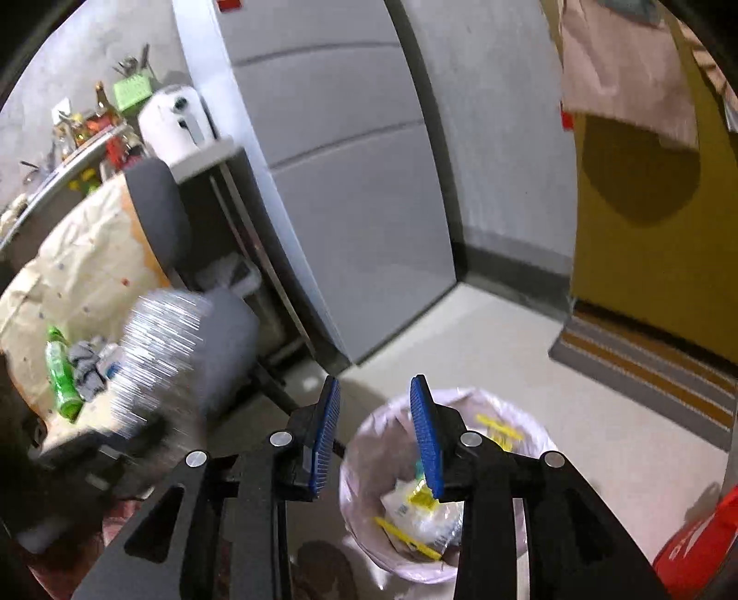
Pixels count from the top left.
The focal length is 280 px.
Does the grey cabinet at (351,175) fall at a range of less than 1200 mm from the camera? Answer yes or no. Yes.
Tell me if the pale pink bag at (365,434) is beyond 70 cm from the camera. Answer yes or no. No.
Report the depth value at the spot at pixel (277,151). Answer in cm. 50.8 cm.
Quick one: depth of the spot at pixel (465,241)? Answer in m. 1.002 m.
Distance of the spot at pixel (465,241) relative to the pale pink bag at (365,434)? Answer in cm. 85.1 cm.
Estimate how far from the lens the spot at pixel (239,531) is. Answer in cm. 4.2 cm.
